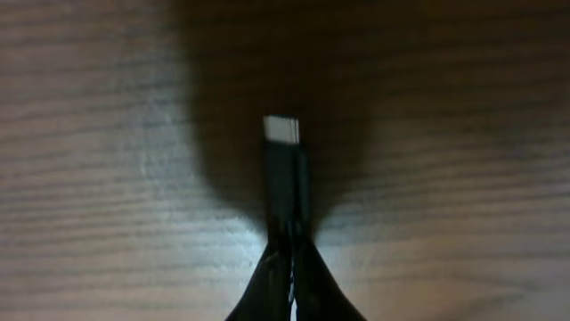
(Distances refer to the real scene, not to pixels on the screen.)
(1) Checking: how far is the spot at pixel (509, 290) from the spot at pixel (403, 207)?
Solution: Approx. 0.06 meters.
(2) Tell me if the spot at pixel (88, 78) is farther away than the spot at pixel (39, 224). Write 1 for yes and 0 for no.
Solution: 0
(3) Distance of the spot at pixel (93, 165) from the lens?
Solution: Approx. 0.08 meters.
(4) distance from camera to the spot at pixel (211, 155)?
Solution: Approx. 0.08 meters.
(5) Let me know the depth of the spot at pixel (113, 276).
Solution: Approx. 0.10 meters.
